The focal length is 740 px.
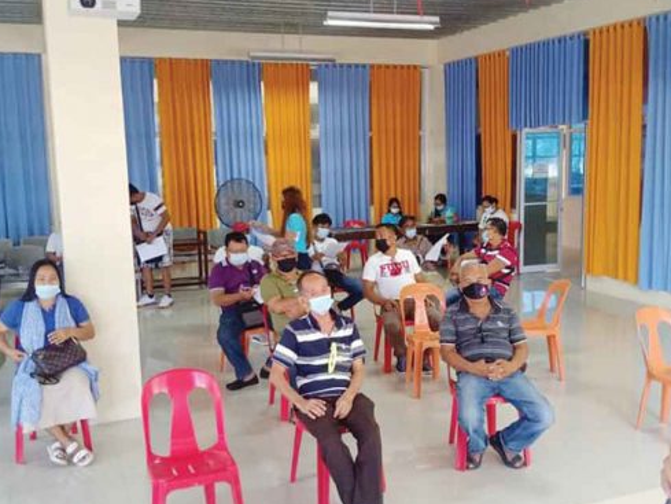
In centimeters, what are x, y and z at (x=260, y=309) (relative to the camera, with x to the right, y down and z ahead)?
(-54, 41, 527)

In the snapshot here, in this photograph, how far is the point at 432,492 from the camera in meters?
3.44

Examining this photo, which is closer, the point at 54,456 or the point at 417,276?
the point at 54,456

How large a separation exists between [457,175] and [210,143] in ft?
11.4

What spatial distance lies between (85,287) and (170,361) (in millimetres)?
1641

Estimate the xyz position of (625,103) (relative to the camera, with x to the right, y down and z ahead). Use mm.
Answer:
(2940, -1504, 7492)

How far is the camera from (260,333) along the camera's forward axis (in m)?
5.28

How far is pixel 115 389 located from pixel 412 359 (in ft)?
6.59

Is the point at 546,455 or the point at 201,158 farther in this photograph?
the point at 201,158

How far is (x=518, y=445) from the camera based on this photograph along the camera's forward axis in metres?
3.65

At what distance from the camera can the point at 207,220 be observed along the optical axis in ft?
32.4

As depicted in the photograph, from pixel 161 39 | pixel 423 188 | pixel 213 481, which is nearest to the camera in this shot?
pixel 213 481

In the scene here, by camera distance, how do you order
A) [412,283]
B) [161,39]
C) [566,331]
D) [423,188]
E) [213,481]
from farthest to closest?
[423,188] → [161,39] → [566,331] → [412,283] → [213,481]

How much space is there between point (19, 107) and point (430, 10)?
5.07 metres

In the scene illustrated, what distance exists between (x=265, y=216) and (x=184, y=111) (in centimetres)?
173

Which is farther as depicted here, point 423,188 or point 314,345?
point 423,188

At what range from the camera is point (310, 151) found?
10.4 metres

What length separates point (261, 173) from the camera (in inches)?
399

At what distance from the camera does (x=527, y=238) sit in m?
9.70

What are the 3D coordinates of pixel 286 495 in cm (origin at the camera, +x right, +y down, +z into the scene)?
(-23, 114, 347)

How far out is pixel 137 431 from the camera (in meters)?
4.32

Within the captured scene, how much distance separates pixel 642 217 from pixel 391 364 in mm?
3404

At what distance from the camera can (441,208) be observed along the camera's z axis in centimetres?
1023
